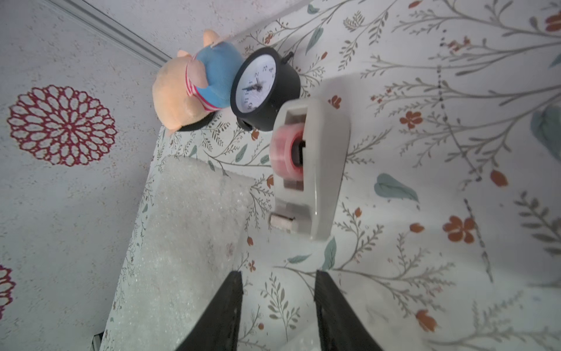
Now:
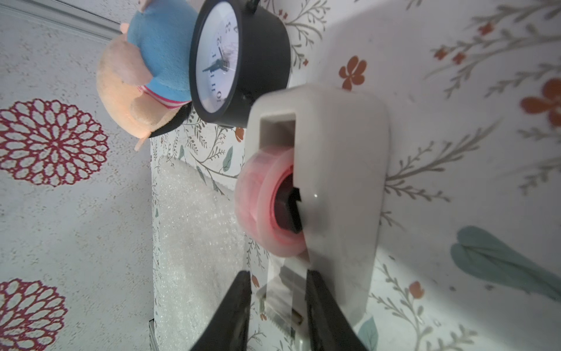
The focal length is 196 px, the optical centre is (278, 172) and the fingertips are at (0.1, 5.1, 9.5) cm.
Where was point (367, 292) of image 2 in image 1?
[332, 222]
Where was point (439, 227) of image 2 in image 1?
[369, 176]
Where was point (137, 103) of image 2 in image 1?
[189, 99]
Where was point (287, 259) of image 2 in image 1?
[290, 197]
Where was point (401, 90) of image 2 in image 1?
[356, 112]
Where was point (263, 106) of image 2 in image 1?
[289, 104]
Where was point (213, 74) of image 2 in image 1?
[248, 92]
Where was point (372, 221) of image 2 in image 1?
[338, 176]
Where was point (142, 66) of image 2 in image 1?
[204, 77]
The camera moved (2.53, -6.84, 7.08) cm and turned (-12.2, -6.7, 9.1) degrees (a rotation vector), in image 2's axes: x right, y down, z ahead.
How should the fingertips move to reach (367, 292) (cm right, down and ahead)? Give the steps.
In image 1: (332, 222)
Lens distortion: small
With the camera's turn undone = (332, 222) rotated by (12.2, 6.7, -9.1) degrees = (360, 169)
Disparity in y = 169 − 292 = -123 px
Pixels from centre = 169 − 172 = -3 px
Depth = (focal length × move down − pixels from centre × move ahead) / disparity = (196 × (-6.84) − (-3) × 7.08) / (-123) = (-1340.64 − (-21.24)) / (-123) = -1319.4 / (-123) = 10.7 cm
Right of the camera ≈ 4.9 cm
Down from the camera ≈ 6.1 cm
Offset = (right, down, depth) − fingertips = (4.9, 6.1, 10.7) − (0.1, 5.1, 9.5) = (4.8, 1.0, 1.2) cm
Between the fingers? maybe
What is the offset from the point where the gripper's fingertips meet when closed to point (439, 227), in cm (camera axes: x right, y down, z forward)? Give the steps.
In image 1: (369, 176)
Lens distortion: small
With the camera's turn undone = (369, 176) rotated by (12.2, 6.7, -9.1) degrees = (398, 115)
Disparity in y = 115 − 227 = -112 px
Pixels from centre = 115 − 172 = -57 px
Depth = (focal length × move down − pixels from centre × move ahead) / disparity = (196 × (-6.84) − (-57) × 7.08) / (-112) = (-1340.64 − (-403.56)) / (-112) = -937.08 / (-112) = 8.4 cm
Right of the camera ≈ 6.9 cm
Down from the camera ≈ 2.2 cm
Offset = (right, down, depth) − fingertips = (6.9, 2.2, 8.4) − (0.1, 5.1, 9.5) = (6.8, -2.9, -1.1) cm
Between the fingers? no
